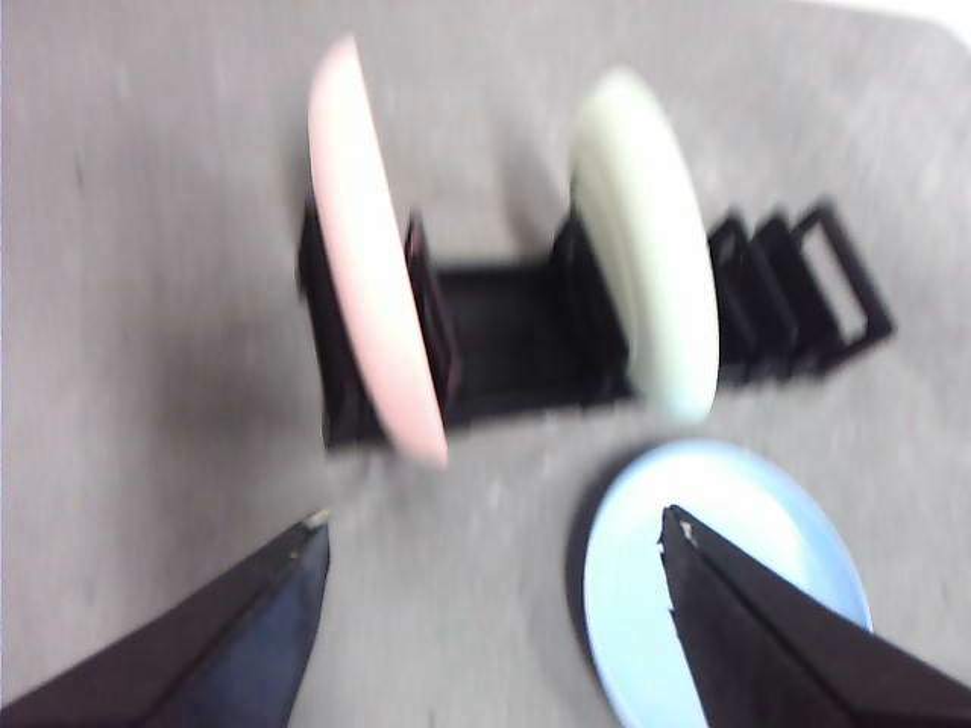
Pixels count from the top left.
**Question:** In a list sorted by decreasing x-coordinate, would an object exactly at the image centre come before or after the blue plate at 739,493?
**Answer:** After.

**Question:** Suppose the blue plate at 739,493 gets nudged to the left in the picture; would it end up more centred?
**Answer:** Yes.

